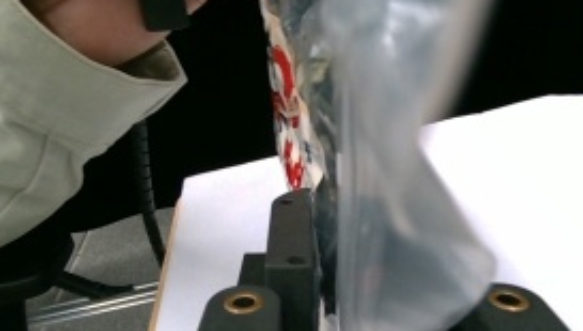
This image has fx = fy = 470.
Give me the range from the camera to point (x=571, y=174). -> 0.358 m
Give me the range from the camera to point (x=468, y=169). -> 0.391 m
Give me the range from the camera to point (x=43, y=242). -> 0.423 m
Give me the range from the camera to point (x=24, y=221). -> 0.342 m
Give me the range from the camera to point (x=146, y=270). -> 1.602 m
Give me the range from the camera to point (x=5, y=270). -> 0.391 m
